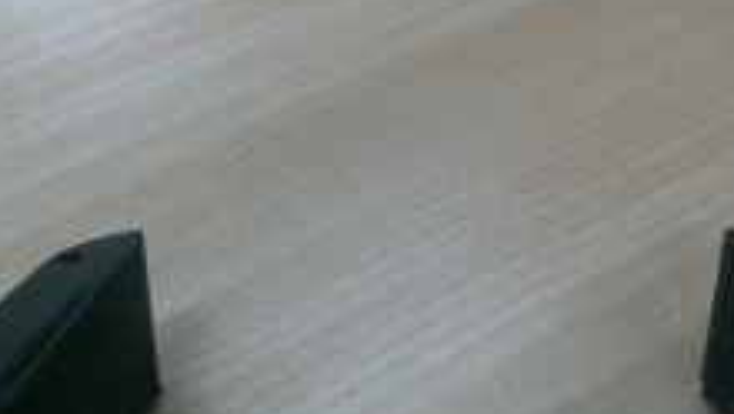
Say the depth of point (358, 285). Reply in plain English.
Point (358, 285) lies at roughly 4.4 in from the camera.
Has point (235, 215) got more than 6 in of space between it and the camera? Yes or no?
No
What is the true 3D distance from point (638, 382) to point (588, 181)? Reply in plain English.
Straight-line distance, point (638, 382) to point (588, 181): 1.3 in.
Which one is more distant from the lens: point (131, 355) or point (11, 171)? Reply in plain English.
Between point (131, 355) and point (11, 171), the more distant from the lens is point (11, 171).
